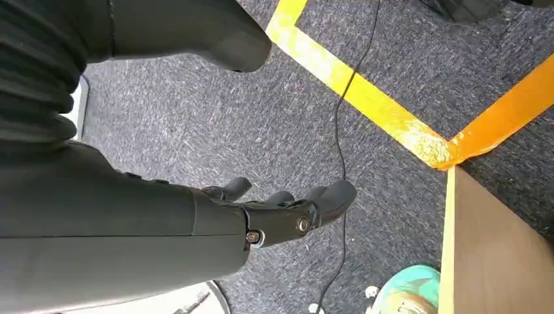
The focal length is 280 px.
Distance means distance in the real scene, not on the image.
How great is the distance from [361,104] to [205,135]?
1.593ft

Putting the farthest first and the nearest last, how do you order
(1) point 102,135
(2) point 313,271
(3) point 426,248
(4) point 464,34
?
1. (1) point 102,135
2. (2) point 313,271
3. (3) point 426,248
4. (4) point 464,34

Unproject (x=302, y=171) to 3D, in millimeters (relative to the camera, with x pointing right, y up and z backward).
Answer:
(63, -33, -730)

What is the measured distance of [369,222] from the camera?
67.4 centimetres

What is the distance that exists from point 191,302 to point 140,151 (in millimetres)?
609

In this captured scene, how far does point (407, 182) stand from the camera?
601mm

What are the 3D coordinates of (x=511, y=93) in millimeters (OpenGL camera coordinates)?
(390, 110, -467)

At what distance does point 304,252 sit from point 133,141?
0.764 meters

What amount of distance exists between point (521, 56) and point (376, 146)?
0.276 meters

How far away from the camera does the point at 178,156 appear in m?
0.968

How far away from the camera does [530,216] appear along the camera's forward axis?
507mm

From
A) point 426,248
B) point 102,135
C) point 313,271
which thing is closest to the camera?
point 426,248

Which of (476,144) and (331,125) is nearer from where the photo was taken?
(476,144)

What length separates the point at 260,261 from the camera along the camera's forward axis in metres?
0.905

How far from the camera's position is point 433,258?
619mm

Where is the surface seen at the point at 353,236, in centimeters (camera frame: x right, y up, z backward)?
(19.0, -19.5, -71.0)

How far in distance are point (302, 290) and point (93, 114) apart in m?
1.074

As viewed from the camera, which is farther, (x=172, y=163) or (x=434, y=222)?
(x=172, y=163)

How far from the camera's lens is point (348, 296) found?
0.771 m

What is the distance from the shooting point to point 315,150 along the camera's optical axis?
0.691 m

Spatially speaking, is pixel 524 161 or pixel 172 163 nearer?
pixel 524 161

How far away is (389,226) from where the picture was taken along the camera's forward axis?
651 mm

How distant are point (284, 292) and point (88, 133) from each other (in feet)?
3.521
